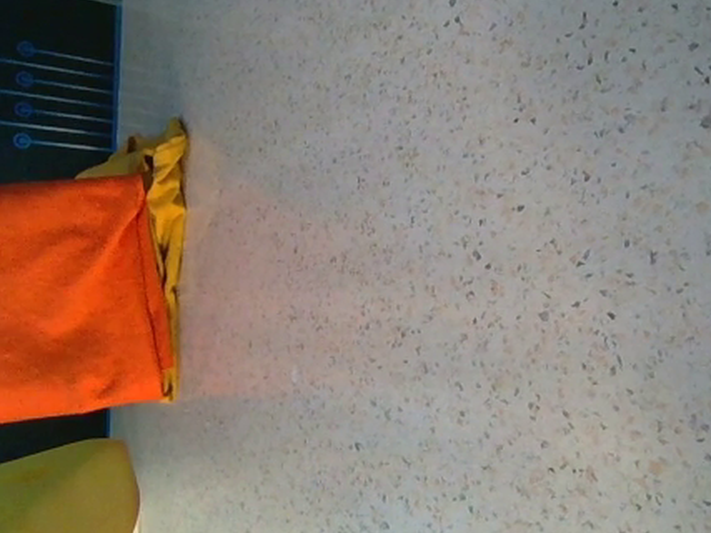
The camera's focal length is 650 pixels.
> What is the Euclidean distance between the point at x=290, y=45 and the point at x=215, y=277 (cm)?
18
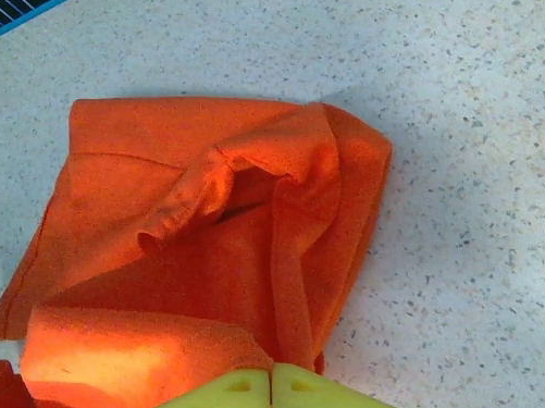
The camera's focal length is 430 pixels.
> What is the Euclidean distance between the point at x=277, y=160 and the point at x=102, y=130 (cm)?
17
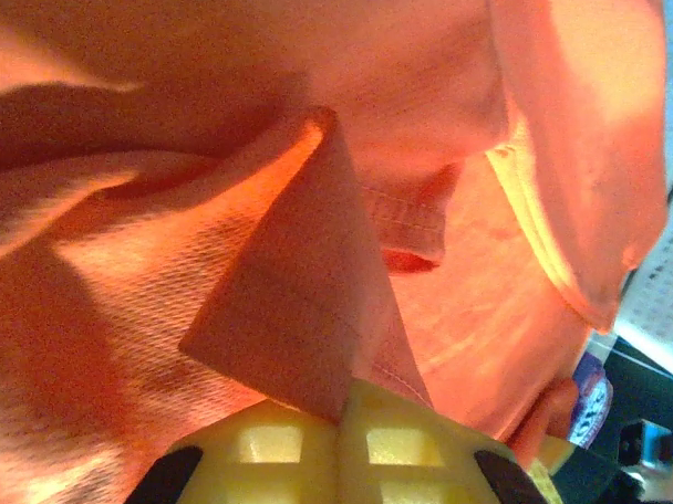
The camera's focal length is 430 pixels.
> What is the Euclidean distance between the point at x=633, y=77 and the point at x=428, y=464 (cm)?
23
